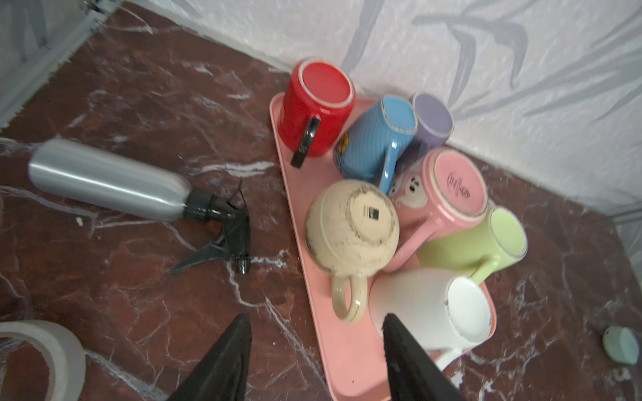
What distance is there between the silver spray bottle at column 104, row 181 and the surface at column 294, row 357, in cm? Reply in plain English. I get 23.8 cm.
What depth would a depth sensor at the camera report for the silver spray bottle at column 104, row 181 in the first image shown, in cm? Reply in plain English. Somewhere near 19.7 cm.
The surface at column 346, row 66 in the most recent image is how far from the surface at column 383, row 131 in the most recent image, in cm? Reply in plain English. Estimated: 20.1 cm.
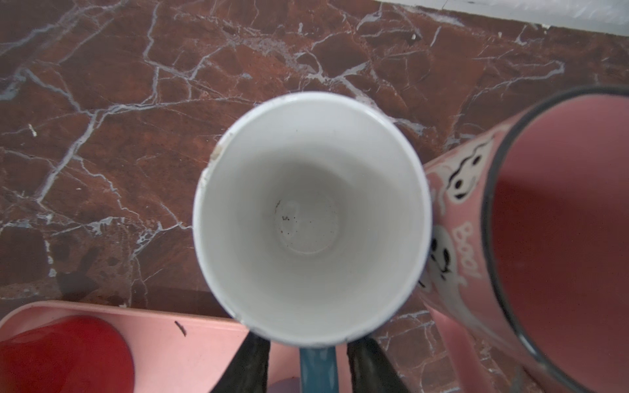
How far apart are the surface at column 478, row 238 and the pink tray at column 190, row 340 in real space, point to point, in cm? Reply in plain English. Roughly 18.9 cm in a straight line.
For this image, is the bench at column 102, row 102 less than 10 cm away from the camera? no
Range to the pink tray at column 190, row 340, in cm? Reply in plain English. Approximately 16.3 cm.
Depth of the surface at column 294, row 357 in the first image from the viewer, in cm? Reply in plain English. Somewhere near 23.4 cm.
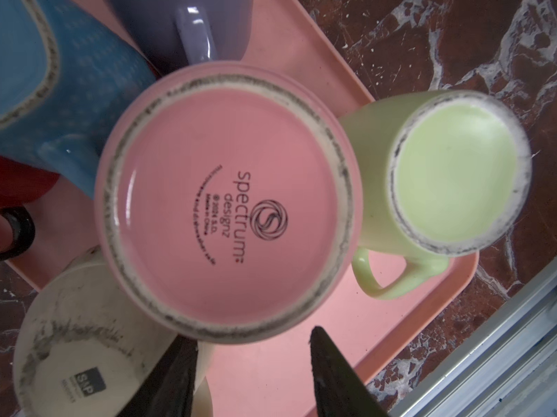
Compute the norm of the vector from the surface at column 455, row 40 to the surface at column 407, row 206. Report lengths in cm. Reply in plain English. Close to 19.2 cm.
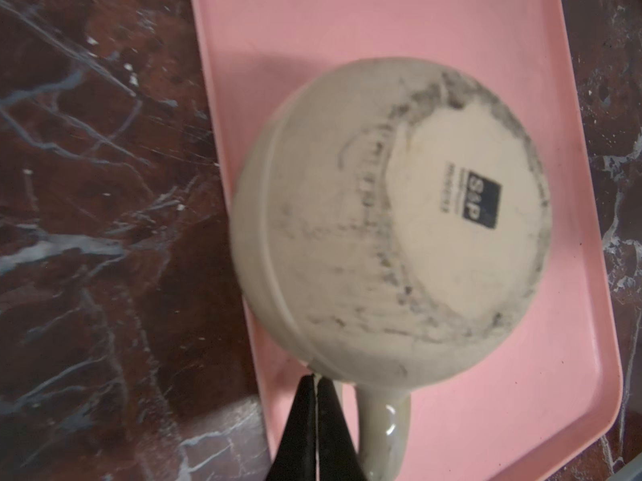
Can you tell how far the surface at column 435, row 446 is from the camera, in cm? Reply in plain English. 16.3 cm from the camera.
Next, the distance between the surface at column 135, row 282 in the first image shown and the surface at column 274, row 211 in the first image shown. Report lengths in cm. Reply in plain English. 15.0 cm
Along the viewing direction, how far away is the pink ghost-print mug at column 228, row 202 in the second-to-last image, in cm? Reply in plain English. That's 7.3 cm.
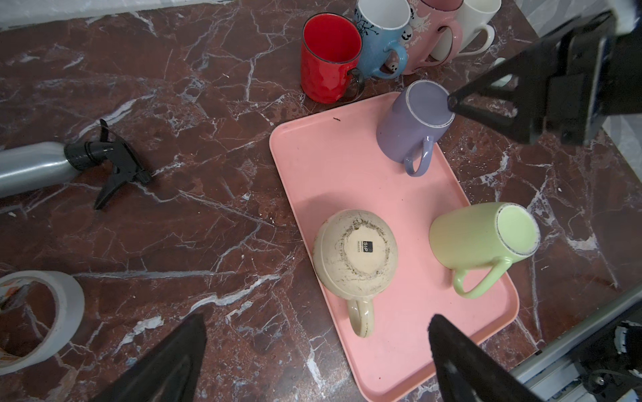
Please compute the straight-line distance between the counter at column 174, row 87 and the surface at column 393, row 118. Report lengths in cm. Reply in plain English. About 34.5 cm.
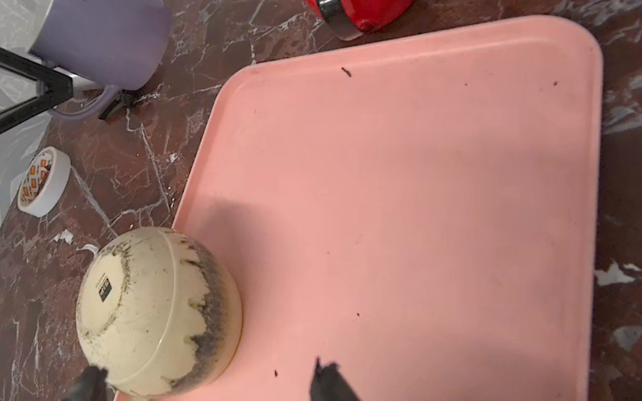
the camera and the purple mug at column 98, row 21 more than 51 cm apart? no
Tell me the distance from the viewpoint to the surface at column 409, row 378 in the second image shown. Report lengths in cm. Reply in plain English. 16.5 cm, roughly.
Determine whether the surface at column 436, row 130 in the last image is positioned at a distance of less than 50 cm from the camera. yes
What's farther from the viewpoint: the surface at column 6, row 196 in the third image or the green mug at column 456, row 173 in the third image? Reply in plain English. Probably the surface at column 6, row 196 in the third image.
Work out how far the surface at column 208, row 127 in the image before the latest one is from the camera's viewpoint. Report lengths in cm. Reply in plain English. It's roughly 34.9 cm from the lens.
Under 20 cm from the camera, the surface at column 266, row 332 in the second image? yes
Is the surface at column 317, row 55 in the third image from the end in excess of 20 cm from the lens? no
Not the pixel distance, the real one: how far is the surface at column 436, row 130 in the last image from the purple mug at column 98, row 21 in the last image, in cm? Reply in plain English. Close to 22.8 cm.
